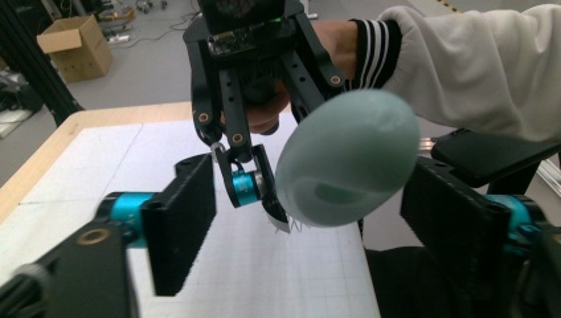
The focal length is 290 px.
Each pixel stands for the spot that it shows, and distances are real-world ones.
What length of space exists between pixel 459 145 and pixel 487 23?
200 mm

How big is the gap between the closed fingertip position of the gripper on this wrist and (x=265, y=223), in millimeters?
277

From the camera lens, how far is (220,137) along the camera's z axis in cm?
16.0

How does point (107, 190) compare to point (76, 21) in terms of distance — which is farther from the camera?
point (76, 21)

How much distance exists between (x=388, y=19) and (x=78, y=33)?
230.8cm

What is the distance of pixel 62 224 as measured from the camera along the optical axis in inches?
15.83

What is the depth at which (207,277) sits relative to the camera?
0.329 metres

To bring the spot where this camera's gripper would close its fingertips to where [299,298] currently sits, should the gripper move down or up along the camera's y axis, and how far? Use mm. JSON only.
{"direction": "down", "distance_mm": 141}

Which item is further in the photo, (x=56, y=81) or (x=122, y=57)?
(x=122, y=57)

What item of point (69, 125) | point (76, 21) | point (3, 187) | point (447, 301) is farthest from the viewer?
point (76, 21)

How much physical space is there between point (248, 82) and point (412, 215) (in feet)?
0.441

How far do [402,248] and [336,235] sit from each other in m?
0.172

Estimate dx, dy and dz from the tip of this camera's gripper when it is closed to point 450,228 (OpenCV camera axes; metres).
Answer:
(0.036, 0.011, -0.036)

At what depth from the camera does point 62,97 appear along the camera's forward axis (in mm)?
1191

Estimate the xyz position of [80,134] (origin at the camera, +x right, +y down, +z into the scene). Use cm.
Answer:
(-39.6, -4.8, 56.3)

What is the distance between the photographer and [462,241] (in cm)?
7.3

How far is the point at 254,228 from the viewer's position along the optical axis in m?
0.374

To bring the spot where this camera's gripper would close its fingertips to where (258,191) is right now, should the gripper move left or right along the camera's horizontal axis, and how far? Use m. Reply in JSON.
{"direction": "left", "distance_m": 0.020}

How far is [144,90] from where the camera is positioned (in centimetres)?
184.9

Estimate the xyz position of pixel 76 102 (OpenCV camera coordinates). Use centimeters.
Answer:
(-89.4, -24.6, 124.4)

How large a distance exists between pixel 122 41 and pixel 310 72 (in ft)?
9.837

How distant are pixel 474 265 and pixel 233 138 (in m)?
0.112

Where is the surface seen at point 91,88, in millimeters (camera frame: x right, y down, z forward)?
(-1286, -483, 1941)

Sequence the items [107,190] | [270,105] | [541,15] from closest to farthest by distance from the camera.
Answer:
[270,105], [541,15], [107,190]

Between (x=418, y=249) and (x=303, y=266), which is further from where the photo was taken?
(x=418, y=249)

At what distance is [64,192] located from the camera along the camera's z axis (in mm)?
449

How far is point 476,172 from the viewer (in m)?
0.381
